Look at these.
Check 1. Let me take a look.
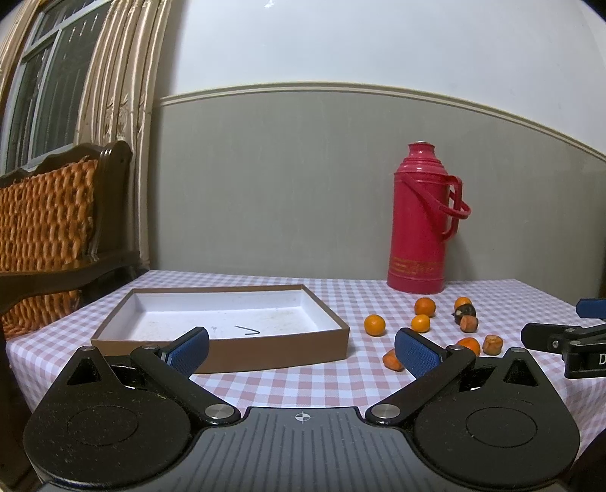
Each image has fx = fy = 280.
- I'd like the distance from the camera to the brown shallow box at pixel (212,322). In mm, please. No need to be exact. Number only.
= 448
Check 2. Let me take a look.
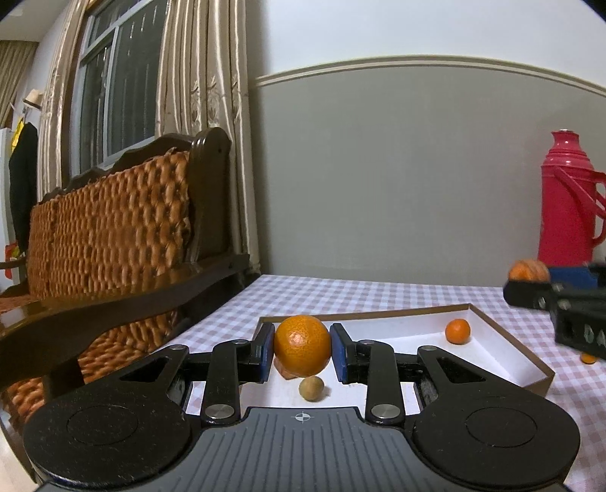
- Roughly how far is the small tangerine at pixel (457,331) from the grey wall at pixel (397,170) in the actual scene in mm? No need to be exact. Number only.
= 413
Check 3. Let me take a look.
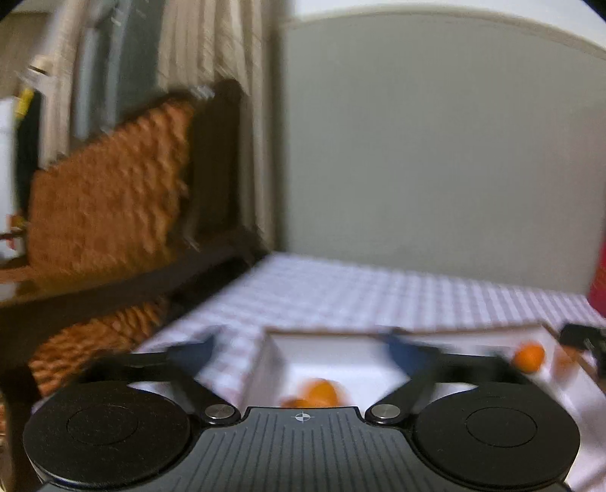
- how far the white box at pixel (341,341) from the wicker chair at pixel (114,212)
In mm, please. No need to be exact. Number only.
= 611
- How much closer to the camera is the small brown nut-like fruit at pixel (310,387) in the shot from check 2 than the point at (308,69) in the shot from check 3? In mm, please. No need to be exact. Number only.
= 238
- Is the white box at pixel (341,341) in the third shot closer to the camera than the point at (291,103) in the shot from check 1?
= yes
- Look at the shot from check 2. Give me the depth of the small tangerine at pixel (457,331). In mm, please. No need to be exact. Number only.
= 351
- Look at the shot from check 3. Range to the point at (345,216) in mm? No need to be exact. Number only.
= 584
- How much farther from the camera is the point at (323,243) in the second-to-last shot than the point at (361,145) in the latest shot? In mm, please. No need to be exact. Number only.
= 207
